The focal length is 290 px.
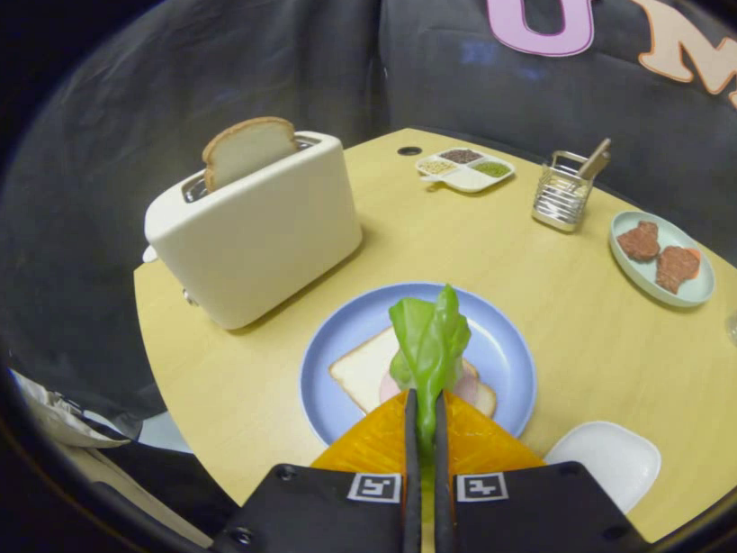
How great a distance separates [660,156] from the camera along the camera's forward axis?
32.6 centimetres

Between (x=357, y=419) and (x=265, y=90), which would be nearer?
(x=357, y=419)

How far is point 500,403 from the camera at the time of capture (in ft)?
0.717

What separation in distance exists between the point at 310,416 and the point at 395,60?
983 millimetres

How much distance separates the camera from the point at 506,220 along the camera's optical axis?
412 millimetres

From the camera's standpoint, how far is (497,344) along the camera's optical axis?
0.257m

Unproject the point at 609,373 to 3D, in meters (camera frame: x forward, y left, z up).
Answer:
(0.219, -0.248, -0.120)

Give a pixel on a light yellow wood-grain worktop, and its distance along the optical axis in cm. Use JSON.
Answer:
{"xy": [569, 350], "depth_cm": 25.1}

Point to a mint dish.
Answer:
(698,293)

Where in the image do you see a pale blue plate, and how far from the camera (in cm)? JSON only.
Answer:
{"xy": [353, 323], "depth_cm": 30.2}

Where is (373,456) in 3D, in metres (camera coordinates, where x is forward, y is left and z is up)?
(0.085, 0.002, -0.071)

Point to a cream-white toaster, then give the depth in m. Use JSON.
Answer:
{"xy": [258, 233], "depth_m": 0.271}

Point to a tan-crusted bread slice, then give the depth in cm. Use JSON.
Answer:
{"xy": [249, 149], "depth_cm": 23.1}

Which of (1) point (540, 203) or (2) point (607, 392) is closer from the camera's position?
(2) point (607, 392)

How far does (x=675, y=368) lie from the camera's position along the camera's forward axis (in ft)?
0.607

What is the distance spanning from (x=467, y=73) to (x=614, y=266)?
2.150 ft

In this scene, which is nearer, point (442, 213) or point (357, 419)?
point (357, 419)

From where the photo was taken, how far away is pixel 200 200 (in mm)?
226

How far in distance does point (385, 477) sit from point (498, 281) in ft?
1.037

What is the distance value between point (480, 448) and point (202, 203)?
271mm

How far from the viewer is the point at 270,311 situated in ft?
1.157

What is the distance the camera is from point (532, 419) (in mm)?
212
